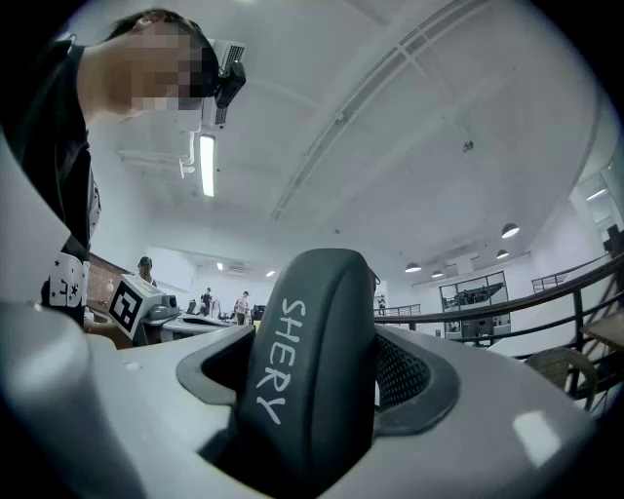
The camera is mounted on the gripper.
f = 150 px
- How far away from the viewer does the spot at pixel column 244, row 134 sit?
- 181 centimetres
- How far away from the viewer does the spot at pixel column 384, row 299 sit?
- 615 centimetres
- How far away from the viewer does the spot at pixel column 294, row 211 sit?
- 396 centimetres
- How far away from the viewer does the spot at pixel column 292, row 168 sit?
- 244 centimetres
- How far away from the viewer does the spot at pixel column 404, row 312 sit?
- 645 centimetres
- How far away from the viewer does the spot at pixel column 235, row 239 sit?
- 344 centimetres
